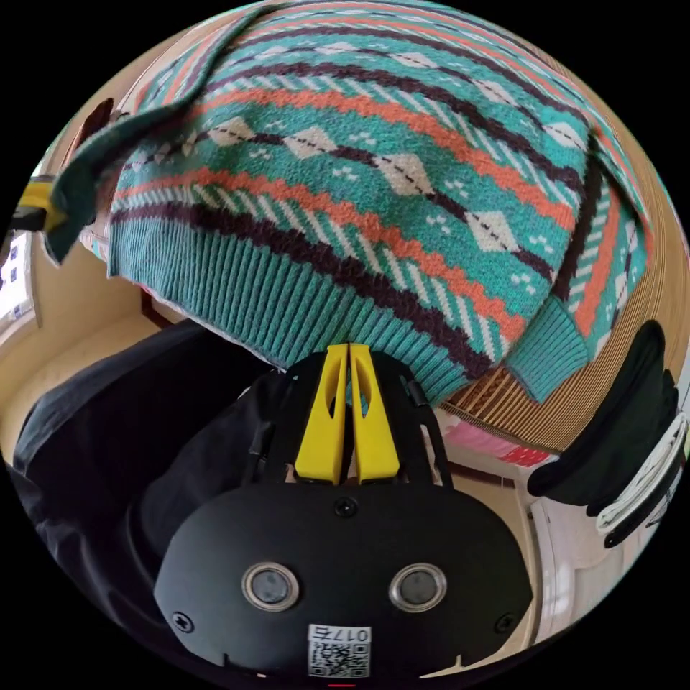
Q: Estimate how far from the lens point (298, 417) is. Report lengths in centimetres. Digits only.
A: 7.6
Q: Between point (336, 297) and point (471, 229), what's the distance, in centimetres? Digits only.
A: 11.1
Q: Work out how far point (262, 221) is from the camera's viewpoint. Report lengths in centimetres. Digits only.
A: 12.9
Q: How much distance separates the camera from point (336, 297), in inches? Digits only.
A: 5.8
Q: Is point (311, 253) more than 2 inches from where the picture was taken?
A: Yes
